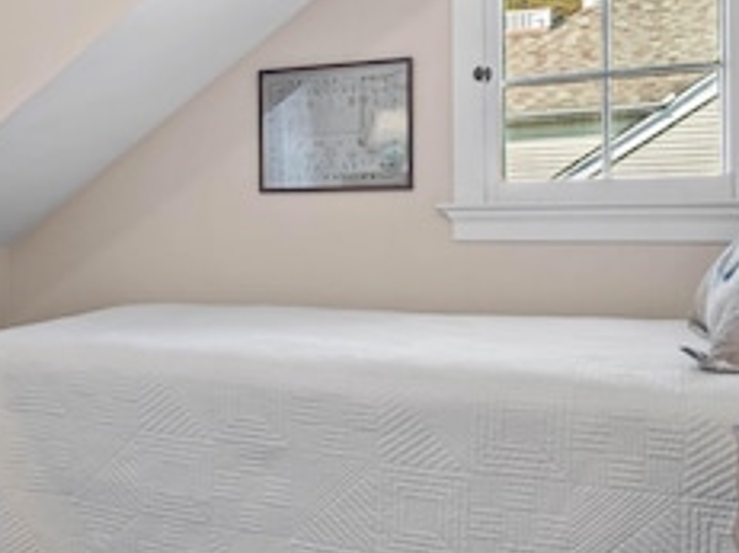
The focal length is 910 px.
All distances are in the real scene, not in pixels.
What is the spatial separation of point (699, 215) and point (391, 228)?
74 centimetres

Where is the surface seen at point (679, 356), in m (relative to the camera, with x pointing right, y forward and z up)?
(0.51, 1.78, -0.14)

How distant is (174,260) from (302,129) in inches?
22.3

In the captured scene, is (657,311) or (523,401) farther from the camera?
(657,311)

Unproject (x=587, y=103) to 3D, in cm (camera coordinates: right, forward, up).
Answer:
(52, 256, 45)

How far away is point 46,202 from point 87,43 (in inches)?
32.1

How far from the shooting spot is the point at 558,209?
2.54 meters

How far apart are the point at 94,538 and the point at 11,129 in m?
1.09

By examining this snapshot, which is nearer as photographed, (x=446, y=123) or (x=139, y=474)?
(x=139, y=474)

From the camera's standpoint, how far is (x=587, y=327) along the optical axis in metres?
2.21

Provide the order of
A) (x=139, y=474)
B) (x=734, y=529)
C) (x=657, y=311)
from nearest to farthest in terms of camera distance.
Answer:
1. (x=734, y=529)
2. (x=139, y=474)
3. (x=657, y=311)

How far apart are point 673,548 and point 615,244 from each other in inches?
46.6

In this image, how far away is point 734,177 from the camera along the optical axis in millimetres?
2470

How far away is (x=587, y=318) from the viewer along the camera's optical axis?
2.49m

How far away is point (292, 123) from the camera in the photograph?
2691mm

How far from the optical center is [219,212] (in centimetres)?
277

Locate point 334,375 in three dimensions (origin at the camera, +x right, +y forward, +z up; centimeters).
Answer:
(-7, 163, -17)

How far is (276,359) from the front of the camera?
1.68 metres

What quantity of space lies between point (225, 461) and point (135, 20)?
1096 millimetres

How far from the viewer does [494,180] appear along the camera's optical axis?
2.58 metres

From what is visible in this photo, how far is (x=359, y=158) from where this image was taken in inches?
104

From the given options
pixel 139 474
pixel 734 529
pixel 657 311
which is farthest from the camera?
pixel 657 311
